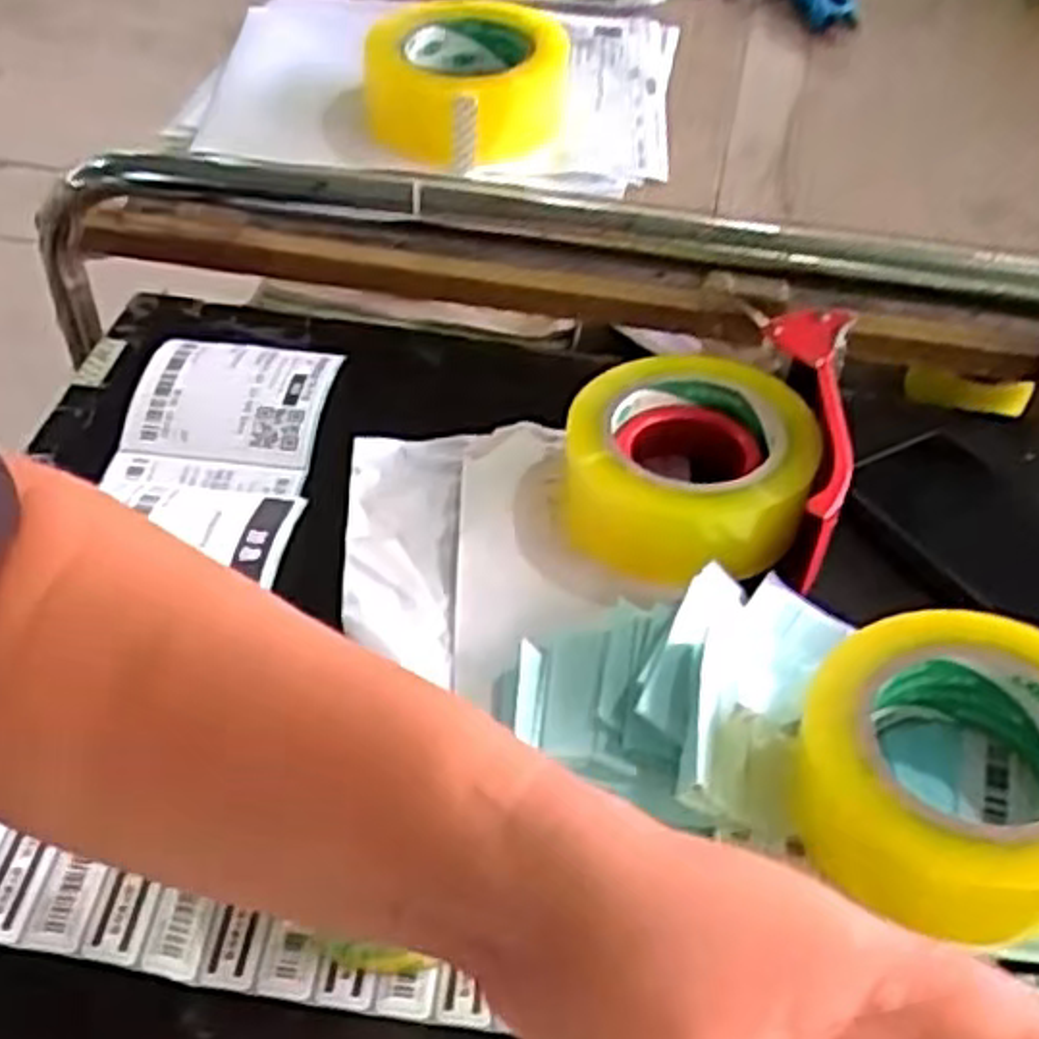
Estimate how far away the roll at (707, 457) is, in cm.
54.1
